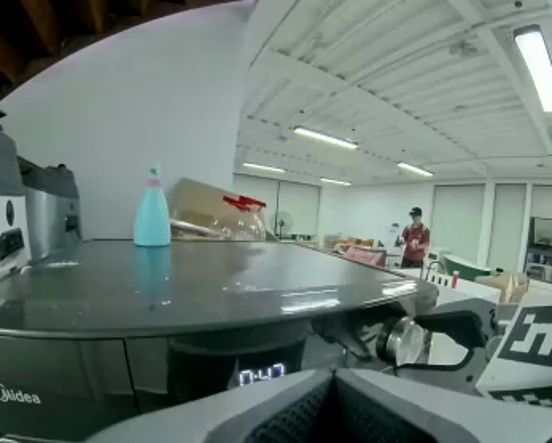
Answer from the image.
Input: Relative to the camera, is the spot at (x=514, y=161) farther off than the spot at (x=280, y=62)? (Y/N)
Output: Y
Input: Need depth of the spot at (x=171, y=75) from the camera.
Output: I'd say 4.8ft.
Input: Does the spot at (x=296, y=230) lie beyond 38ft of the camera? (Y/N)
Output: N
Input: what depth is the spot at (x=236, y=69) at
Output: Approximately 5.6ft.
Input: What depth would a depth sensor at the camera report for the spot at (x=361, y=82)?
Output: It's 8.1ft away.
